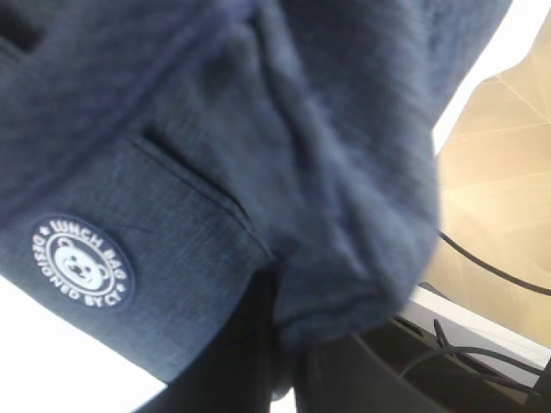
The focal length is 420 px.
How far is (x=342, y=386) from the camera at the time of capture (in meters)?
0.067

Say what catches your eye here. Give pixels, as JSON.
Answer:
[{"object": "round white logo", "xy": [83, 262]}]

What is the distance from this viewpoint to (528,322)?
3.455ft

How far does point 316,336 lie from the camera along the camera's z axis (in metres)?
0.084

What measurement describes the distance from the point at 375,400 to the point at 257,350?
2.4cm

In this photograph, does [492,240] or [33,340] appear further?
[492,240]

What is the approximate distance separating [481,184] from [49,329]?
1.042m

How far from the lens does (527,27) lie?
13.48 inches

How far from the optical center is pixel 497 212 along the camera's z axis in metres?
1.051

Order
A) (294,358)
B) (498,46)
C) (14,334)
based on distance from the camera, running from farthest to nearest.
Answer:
(498,46)
(14,334)
(294,358)

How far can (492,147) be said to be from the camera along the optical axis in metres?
1.067

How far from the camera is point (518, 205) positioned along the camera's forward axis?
107.0 cm

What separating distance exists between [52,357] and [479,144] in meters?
1.064

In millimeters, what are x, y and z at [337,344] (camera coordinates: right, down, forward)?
(12, 29, 81)

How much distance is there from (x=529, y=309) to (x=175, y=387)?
120.9 cm

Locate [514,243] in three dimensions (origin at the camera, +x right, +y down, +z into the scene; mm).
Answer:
(590, 127, 1055)

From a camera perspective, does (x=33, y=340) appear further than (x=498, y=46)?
No

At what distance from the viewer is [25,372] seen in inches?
8.40
